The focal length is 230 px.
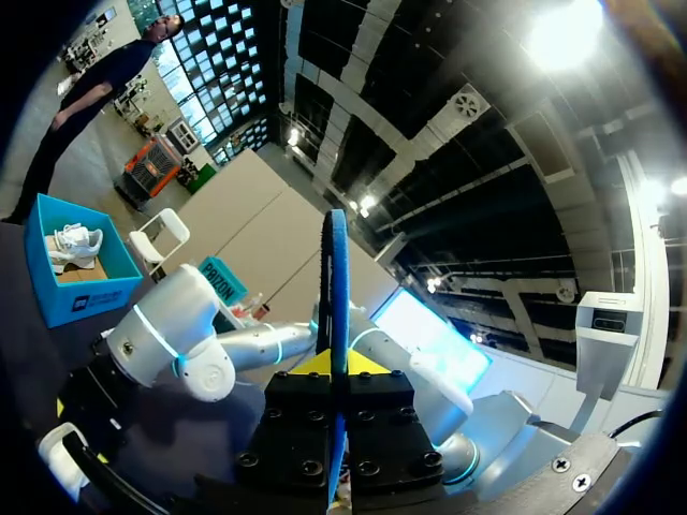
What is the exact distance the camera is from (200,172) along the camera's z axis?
556.0 cm

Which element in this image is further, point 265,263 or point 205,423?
point 265,263

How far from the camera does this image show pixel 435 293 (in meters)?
8.987

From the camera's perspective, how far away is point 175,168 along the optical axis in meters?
2.516

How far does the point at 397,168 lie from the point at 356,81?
2.781 meters

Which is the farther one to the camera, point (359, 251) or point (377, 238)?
point (377, 238)

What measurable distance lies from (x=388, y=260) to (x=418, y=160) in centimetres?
397.8

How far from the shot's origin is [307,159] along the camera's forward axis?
8.440m

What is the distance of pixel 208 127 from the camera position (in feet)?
20.006

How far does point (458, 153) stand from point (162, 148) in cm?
586.2

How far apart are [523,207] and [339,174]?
6.361 metres

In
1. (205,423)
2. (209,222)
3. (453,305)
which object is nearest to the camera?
(205,423)

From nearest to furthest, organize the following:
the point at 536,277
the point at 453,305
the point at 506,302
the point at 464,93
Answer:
the point at 464,93
the point at 536,277
the point at 506,302
the point at 453,305

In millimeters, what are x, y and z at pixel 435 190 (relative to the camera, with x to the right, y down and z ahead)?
(2645, -2046, 5798)

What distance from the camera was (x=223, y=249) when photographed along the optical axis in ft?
6.737

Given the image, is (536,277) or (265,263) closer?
(265,263)

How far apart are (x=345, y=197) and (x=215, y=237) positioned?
7.207 m

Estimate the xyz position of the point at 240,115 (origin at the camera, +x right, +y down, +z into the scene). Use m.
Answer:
(-3.953, -5.811, 6.912)

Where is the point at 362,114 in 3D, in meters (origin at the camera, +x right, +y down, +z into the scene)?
(0.571, -4.084, 5.261)

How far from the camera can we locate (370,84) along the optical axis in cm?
436.4

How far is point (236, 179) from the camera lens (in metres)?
2.201

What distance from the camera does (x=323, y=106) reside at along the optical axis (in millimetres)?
5997

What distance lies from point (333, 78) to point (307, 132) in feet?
9.429
